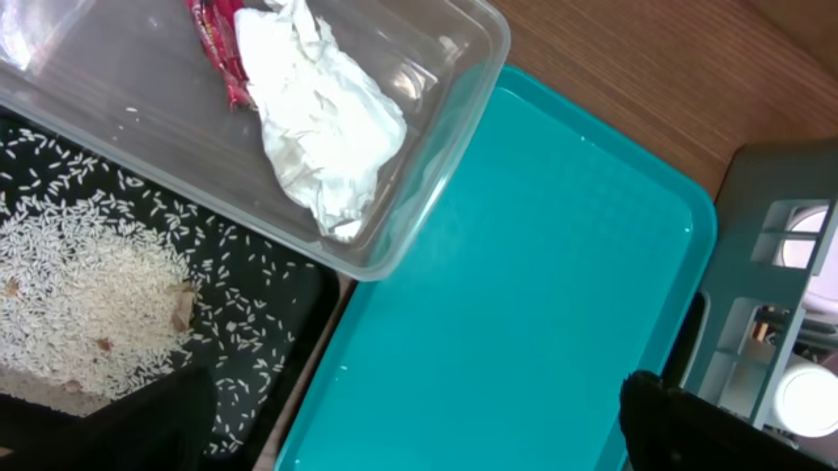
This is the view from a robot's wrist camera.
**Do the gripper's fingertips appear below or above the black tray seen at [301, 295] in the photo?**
below

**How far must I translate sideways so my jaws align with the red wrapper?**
left by 12.7 centimetres

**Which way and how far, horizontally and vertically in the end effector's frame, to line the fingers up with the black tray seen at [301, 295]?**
left by 9.4 centimetres and down by 11.7 centimetres

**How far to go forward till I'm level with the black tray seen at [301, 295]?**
21.0 centimetres

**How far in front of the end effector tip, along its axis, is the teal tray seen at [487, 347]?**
22.5 centimetres

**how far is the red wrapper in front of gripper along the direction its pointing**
22.9 centimetres

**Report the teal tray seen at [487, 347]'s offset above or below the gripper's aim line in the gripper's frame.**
down by 18.2 centimetres

